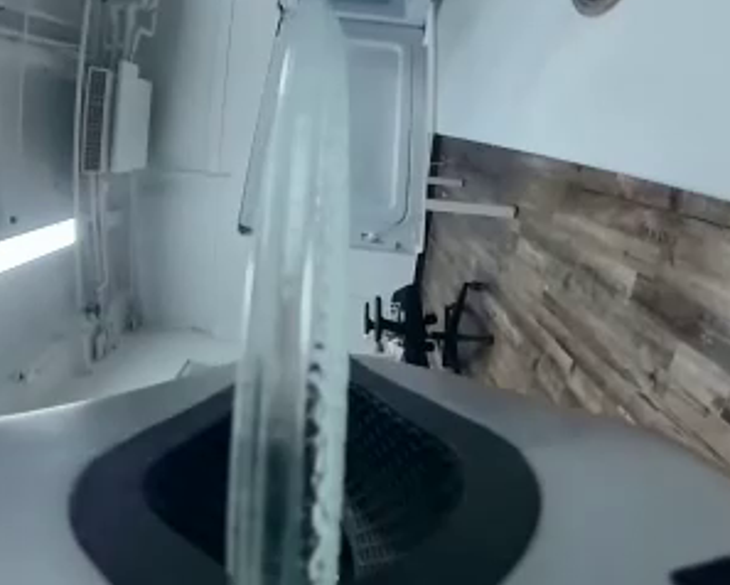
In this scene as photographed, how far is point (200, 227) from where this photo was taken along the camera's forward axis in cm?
348.5

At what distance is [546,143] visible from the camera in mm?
210

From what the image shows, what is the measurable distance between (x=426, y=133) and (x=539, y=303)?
121.0 centimetres

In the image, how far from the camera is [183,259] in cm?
362.1

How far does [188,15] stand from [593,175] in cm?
353.3

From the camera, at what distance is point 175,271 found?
3677mm

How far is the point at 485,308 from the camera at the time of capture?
6.606ft

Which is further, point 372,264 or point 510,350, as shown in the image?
point 372,264

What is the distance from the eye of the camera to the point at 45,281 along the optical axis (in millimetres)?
2479

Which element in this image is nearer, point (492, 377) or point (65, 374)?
point (492, 377)

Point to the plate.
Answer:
[291, 352]

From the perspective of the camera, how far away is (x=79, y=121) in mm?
2232

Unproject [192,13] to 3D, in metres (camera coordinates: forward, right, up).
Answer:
(2.514, -1.590, 2.527)

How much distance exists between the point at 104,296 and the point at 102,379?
82.4cm

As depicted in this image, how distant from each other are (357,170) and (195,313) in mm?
3949

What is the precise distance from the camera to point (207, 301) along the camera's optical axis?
12.676 feet

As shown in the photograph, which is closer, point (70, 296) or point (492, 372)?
point (492, 372)

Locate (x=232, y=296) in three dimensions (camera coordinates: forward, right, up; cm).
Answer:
(385.7, -140.9, -8.0)
